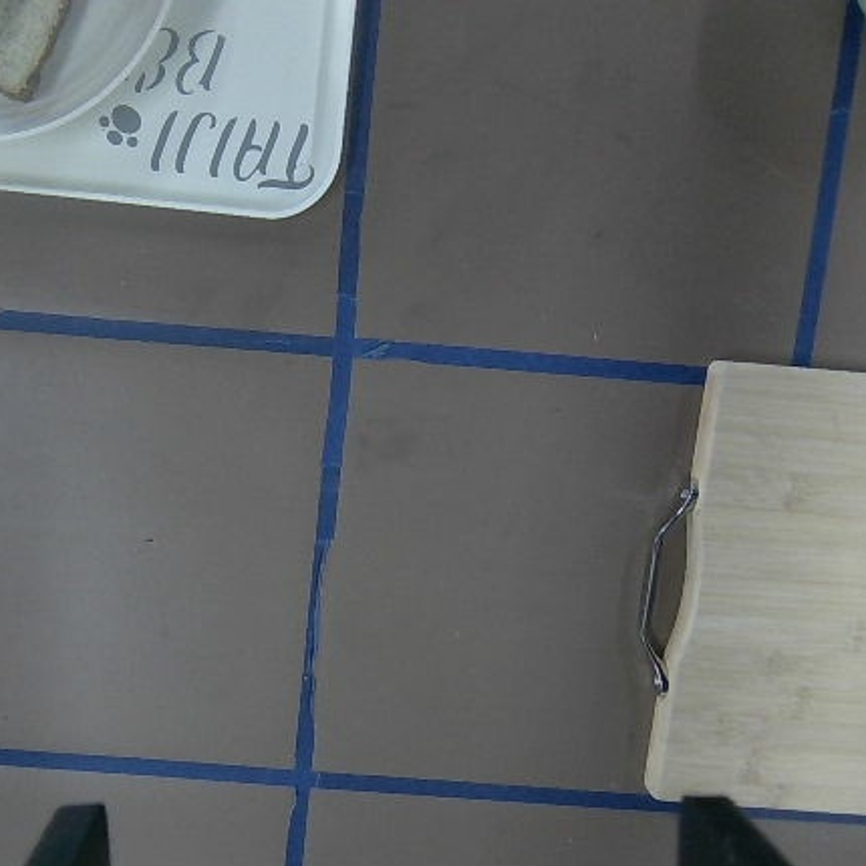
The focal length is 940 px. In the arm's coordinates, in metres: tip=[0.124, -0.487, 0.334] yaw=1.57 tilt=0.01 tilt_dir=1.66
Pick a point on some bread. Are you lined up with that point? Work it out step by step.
Bread: at (7, 55)
Where the gripper would land: (336, 524)
Error right in the image ≈ -0.147 m
Error up in the image ≈ 0.225 m
Image right, in the arm's axes = (cos(yaw), sin(yaw)) = (cos(1.57), sin(1.57)) = (0.001, 1.000)
Image up, in the arm's axes = (-sin(yaw), cos(yaw)) = (-1.000, 0.001)
Move = error right × image right + error up × image up = -0.147 × (0.001, 1.000) + 0.225 × (-1.000, 0.001) = (-0.225, -0.147) m
New position = tip + move = (0.124, -0.487) + (-0.225, -0.147) = (-0.101, -0.634) m
Length of the move = √((-0.225)² + (-0.147)²) = 0.269 m
Lined up (within 0.02 m)? 0.269 ≥ 0.02, so no
